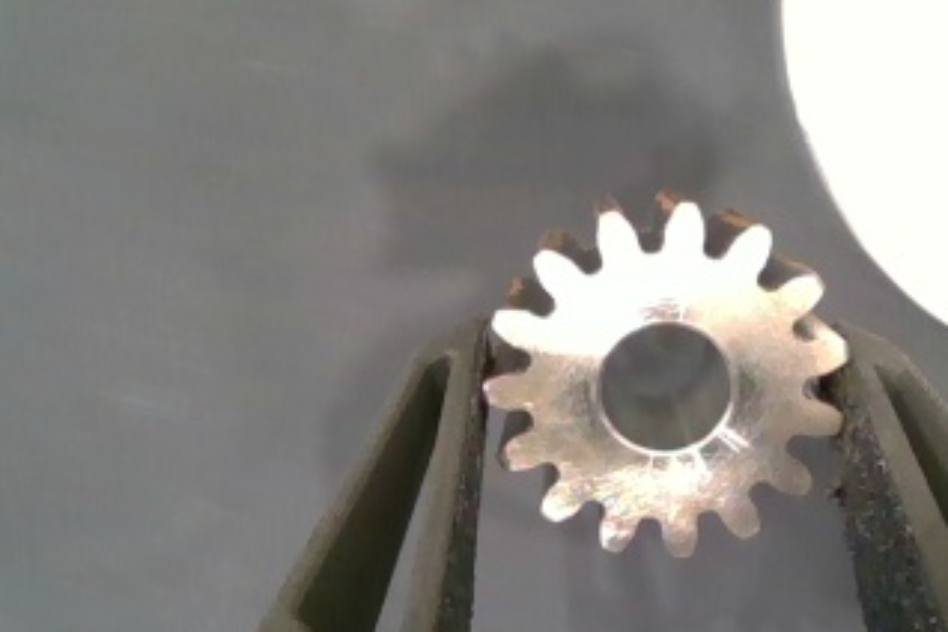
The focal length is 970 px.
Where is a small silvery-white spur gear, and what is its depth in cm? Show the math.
Location: (696, 299)
Endpoints: (653, 520), (680, 203)
Size in pixels = sqrt((680 - 653)^2 + (520 - 203)^2) = 318 px
Real size: about 3.7 cm
Depth = focal length * real size / size in pixels = 970 * 3.7 / 318 = 11.3 cm
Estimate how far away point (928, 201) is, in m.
0.179
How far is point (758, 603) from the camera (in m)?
0.203
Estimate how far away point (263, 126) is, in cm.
17.3
